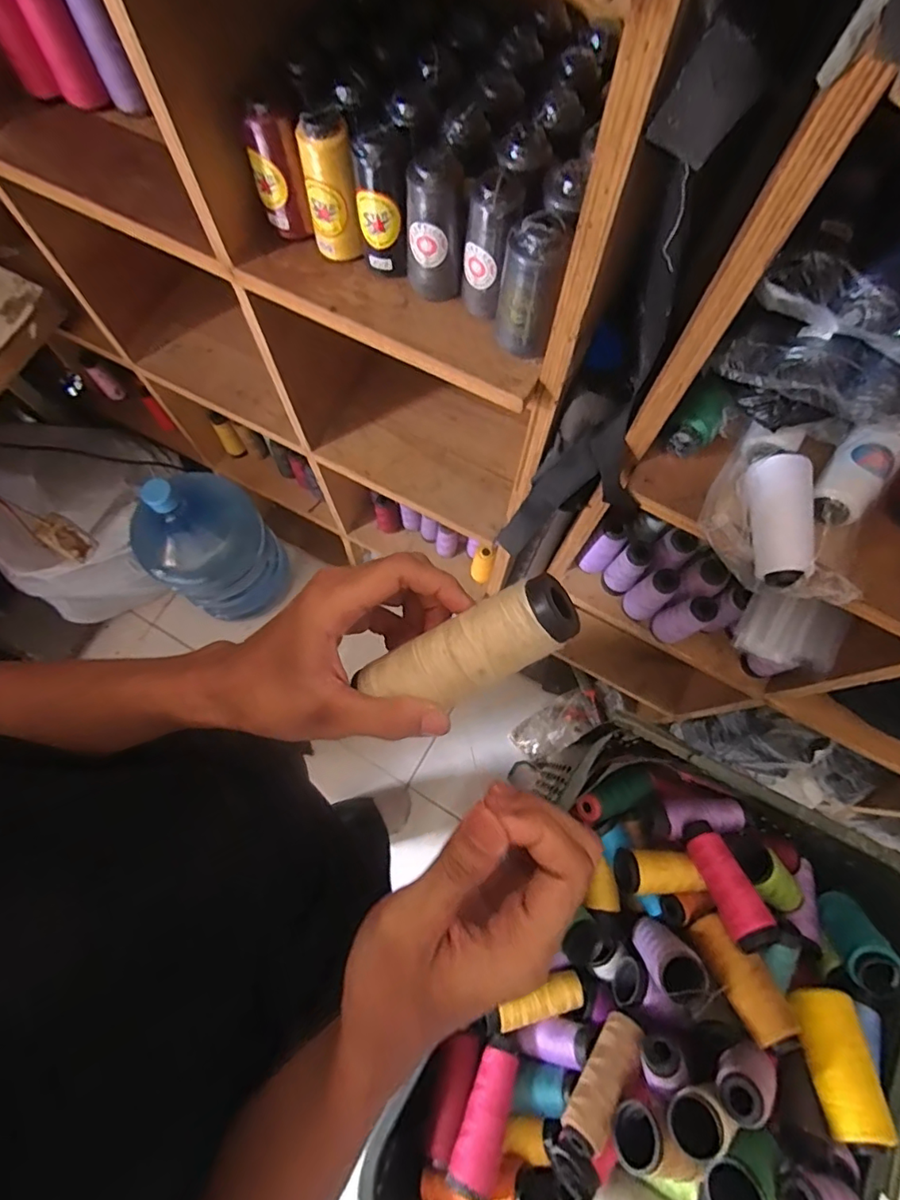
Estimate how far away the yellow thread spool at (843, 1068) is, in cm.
48.4
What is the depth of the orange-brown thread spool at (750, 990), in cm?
50.8
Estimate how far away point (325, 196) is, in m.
0.46
